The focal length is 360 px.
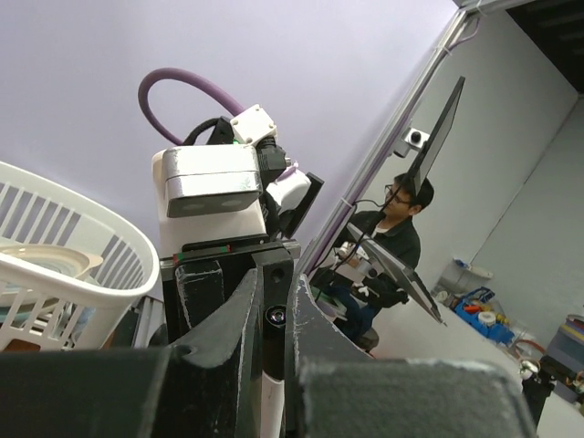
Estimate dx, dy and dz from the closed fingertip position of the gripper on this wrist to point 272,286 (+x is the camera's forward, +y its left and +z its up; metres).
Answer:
(0.040, 0.005, -0.010)

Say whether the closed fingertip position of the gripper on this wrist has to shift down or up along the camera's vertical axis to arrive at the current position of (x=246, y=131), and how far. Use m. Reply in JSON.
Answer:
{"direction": "up", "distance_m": 0.069}

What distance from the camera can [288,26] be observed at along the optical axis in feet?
2.223

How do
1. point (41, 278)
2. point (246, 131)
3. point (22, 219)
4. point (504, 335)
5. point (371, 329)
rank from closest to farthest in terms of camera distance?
point (246, 131) < point (41, 278) < point (22, 219) < point (371, 329) < point (504, 335)

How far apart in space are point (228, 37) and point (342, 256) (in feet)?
1.829

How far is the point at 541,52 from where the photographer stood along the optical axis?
230.9cm

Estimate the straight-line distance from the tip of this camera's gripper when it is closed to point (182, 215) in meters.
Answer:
0.063

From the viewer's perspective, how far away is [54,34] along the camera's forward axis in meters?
0.605

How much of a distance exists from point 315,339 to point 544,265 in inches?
108.64

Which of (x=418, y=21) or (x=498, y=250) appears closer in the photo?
(x=418, y=21)

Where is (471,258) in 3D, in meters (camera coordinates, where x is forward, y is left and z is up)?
(2.697, -1.322, -0.280)

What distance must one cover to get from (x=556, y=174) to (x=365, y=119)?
2.400 m

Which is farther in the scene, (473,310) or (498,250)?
(498,250)

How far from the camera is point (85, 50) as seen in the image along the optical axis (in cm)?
62.2

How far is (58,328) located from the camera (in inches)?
18.61

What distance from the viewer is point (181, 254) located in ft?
0.600

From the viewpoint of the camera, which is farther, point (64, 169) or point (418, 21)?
point (418, 21)

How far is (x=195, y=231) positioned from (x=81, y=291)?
1.122 feet

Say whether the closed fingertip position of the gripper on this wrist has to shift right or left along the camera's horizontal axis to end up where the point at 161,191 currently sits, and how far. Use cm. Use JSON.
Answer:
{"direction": "left", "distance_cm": 5.8}

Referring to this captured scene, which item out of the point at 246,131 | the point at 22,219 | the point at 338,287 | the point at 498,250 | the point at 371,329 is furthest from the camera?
the point at 498,250

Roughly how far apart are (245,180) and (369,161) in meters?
0.665

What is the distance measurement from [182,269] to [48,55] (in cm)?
66.0

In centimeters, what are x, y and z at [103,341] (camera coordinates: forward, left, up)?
(52.5, 29.0, -17.9)

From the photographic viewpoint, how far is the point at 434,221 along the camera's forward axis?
251.1 centimetres

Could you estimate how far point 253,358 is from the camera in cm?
10.1

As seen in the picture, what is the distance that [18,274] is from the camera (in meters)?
0.412

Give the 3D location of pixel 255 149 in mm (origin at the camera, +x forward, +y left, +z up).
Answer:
(181, 21, 37)
